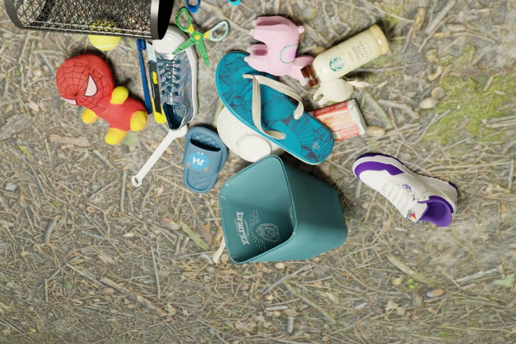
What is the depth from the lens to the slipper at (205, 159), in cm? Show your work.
Edge pixels: (208, 128), (199, 193)
Real span parallel to the image plane ≈ 15.4 cm
Span in pixels = √((208 − 199)² + (193 − 128)²) = 66 px
Focal length ≈ 530 px
Depth = focal length × real span ÷ span in pixels = 530 × 15.4 ÷ 66 = 123.7 cm
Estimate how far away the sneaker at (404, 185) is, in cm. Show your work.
Edge pixels: (352, 165), (455, 212)
Real span parallel to the image plane ≈ 24.3 cm
Span in pixels = √((455 − 352)² + (212 − 165)²) = 113 px
Depth = focal length × real span ÷ span in pixels = 530 × 24.3 ÷ 113 = 114.0 cm
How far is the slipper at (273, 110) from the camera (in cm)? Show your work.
Edge pixels: (218, 63), (326, 158)
Real span parallel to the image plane ≈ 28.6 cm
Span in pixels = √((326 − 218)² + (158 − 63)²) = 144 px
Depth = focal length × real span ÷ span in pixels = 530 × 28.6 ÷ 144 = 105.3 cm
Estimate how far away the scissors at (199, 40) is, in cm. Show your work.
Edge pixels: (175, 16), (228, 33)
Real span parallel to the image plane ≈ 10.8 cm
Span in pixels = √((228 − 175)² + (33 − 16)²) = 56 px
Depth = focal length × real span ÷ span in pixels = 530 × 10.8 ÷ 56 = 102.2 cm
